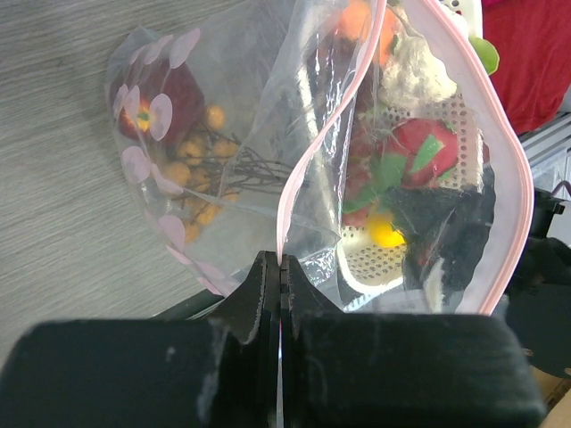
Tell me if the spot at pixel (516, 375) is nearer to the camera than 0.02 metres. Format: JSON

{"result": false}

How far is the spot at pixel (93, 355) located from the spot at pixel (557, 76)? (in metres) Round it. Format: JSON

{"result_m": 0.73}

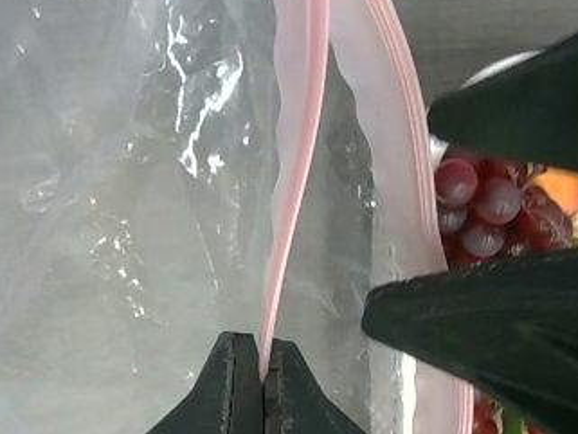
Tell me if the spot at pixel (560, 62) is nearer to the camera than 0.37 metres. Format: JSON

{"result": true}

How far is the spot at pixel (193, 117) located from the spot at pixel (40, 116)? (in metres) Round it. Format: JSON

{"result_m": 0.08}

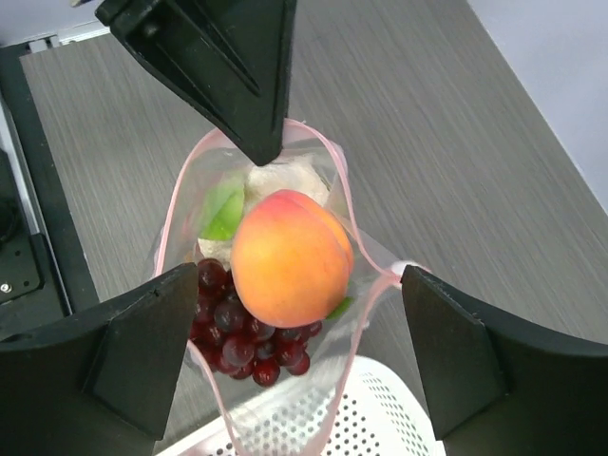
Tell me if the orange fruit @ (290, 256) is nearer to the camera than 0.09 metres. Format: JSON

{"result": false}

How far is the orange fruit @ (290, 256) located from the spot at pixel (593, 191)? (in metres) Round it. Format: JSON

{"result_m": 0.58}

